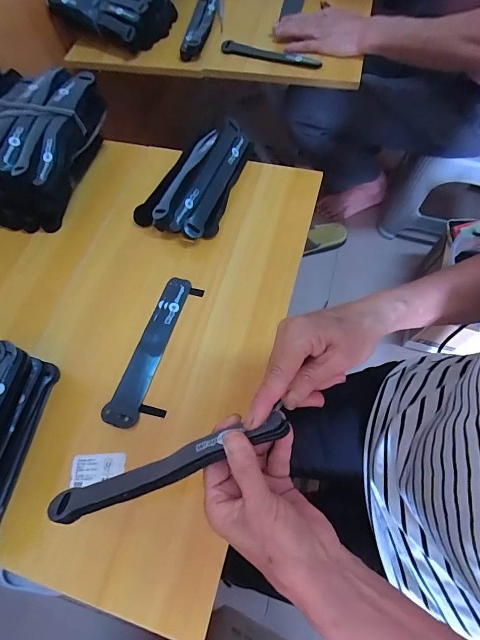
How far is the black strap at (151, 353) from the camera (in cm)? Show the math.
Opposite edges: (186, 280), (113, 426)
Actual size ≈ 20.4 cm
Size in the image = √((186 - 113)² + (426 - 280)²) = 163 px
Focal length ≈ 350 px
Depth = focal length × actual size / size in the image = 350 × 20.4 / 163 = 43.8 cm
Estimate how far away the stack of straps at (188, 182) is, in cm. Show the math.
Opposite edges: (233, 120), (142, 226)
Actual size ≈ 20.4 cm
Size in the image = √((233 - 142)² + (226 - 120)²) = 140 px
Depth = focal length × actual size / size in the image = 350 × 20.4 / 140 = 51.0 cm
